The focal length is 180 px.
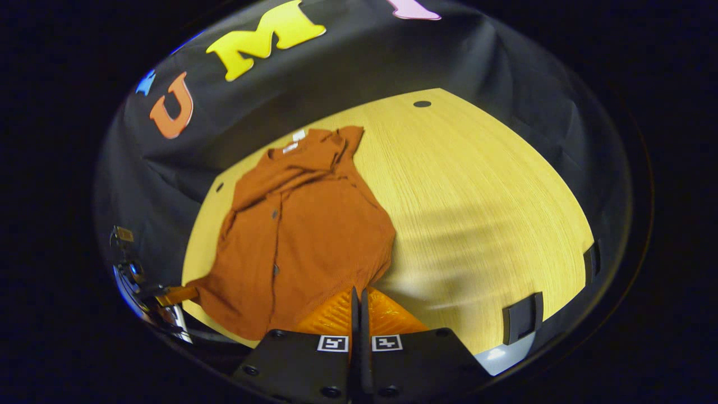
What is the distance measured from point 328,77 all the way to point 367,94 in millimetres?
157

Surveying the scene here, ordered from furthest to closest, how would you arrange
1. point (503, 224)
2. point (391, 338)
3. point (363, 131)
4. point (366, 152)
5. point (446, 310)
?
point (363, 131), point (366, 152), point (503, 224), point (446, 310), point (391, 338)

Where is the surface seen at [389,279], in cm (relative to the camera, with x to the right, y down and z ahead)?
(3.8, 10.9, 21.6)

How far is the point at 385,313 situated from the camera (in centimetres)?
9.4

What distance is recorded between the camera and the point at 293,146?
1.650 ft

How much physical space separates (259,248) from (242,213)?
0.14m

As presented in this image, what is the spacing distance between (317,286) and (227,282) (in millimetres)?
234

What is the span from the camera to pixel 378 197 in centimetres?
30.1

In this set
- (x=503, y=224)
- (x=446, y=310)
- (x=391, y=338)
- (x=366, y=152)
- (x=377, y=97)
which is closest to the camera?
(x=391, y=338)

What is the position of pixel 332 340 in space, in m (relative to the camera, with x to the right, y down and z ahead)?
(-0.013, 0.070, 0.060)

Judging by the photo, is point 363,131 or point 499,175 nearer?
point 499,175

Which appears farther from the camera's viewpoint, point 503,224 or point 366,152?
point 366,152

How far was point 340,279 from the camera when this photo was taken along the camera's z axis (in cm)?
23.3

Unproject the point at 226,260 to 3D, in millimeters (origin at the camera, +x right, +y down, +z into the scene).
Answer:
(-304, 140, 309)

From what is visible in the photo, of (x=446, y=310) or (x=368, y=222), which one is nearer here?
(x=446, y=310)

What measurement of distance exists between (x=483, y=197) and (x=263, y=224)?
1.351 feet

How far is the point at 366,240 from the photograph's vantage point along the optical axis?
260 millimetres

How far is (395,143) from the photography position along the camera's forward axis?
37.1cm

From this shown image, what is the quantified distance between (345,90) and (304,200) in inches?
17.99

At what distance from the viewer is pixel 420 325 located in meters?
0.08

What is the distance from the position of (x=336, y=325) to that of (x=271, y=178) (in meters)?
0.39

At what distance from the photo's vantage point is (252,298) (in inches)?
9.52

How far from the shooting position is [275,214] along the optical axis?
0.34m
